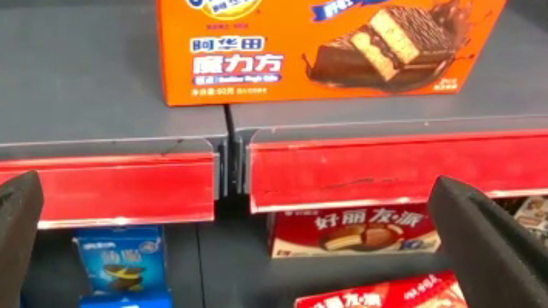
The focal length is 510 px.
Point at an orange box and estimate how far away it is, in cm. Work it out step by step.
Location: (345, 13)
Edges: (158, 17), (497, 17)
Size in pixels = 497 - 158 = 339 px
True size ≈ 17.5 cm
Depth = focal length · true size / size in pixels = 510 · 17.5 / 339 = 26.3 cm
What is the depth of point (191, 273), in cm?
64.6
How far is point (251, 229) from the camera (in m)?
0.683
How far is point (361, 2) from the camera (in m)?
0.257
